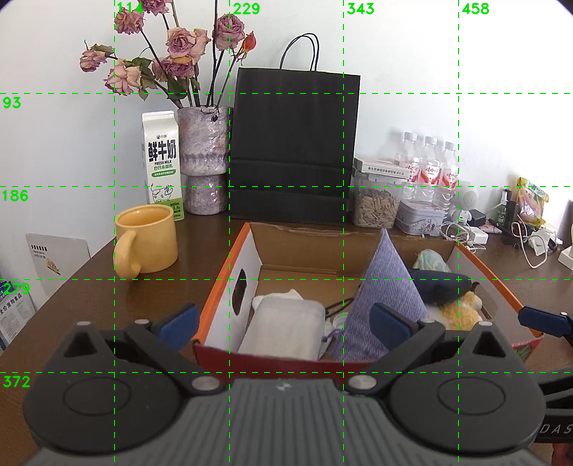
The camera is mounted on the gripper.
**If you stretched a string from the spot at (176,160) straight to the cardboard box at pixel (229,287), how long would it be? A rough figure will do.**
That's roughly 36 cm.

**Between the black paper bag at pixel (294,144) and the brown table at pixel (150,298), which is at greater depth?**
The black paper bag.

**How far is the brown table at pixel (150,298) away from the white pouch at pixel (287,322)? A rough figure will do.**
~19 cm

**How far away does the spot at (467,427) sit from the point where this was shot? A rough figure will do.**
Its depth is about 4 cm.

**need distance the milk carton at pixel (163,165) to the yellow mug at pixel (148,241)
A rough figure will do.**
roughly 21 cm

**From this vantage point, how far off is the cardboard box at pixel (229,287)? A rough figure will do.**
Close to 25 cm.

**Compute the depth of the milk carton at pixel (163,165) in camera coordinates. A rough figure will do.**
The camera is 48 cm from the milk carton at pixel (163,165).

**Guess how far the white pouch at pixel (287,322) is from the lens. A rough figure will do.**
Approximately 22 cm.

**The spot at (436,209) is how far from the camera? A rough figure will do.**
55 cm, roughly.

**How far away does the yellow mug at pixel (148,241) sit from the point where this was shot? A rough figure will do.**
That's 34 cm.

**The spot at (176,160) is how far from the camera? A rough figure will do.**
Estimated at 49 cm.

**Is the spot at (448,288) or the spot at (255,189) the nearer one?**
The spot at (448,288) is nearer.

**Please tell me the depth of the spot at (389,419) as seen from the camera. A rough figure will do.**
Roughly 4 cm.

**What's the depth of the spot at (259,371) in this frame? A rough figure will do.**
16 cm from the camera.

